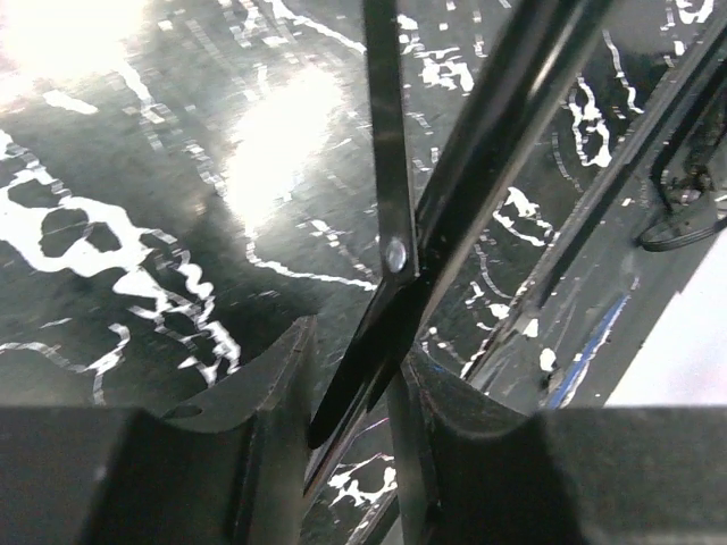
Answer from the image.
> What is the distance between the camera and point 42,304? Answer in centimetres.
12.9 centimetres
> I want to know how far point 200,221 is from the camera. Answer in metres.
0.146 metres
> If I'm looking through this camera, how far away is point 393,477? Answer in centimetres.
22.5 centimetres
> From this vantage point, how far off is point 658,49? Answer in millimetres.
247 millimetres
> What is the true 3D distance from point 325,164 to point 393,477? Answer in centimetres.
15.9 centimetres
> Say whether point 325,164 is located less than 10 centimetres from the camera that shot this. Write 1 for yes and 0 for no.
0
